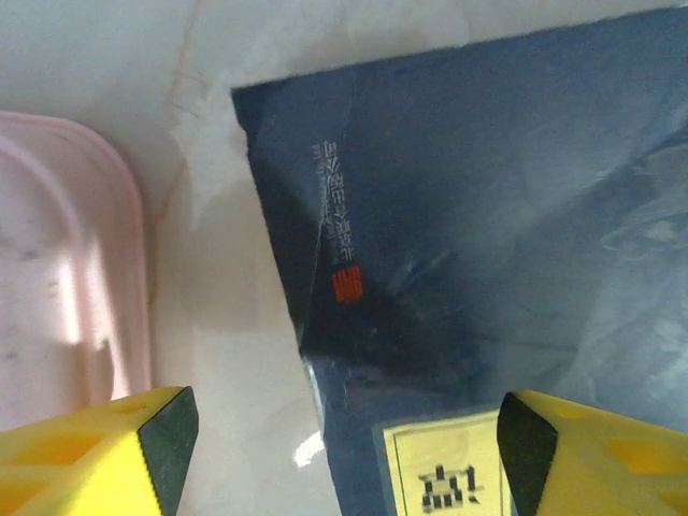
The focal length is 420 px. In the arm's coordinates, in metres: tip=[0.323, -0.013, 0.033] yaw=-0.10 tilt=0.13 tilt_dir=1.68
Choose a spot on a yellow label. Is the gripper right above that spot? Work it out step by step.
Yellow label: pixel (446, 477)
Going straight down, the gripper lands at: (348, 401)
Error right in the picture ≈ 0.024 m
Error up in the picture ≈ -0.022 m
Picture right, in the arm's axes = (cos(yaw), sin(yaw)) = (cos(-0.10), sin(-0.10)) = (0.995, -0.100)
Picture up, in the arm's axes = (-sin(yaw), cos(yaw)) = (0.100, 0.995)
Move = error right * picture right + error up * picture up = 0.024 * (0.995, -0.100) + (-0.022) * (0.100, 0.995) = (0.022, -0.024) m
Target = tip + move = (0.323, -0.013) + (0.022, -0.024) = (0.345, -0.037) m
Length of the move = sqrt(0.022^2 + (-0.024)^2) = 0.033 m
Lined up (within 0.02 m)? 0.033 >= 0.02, so no
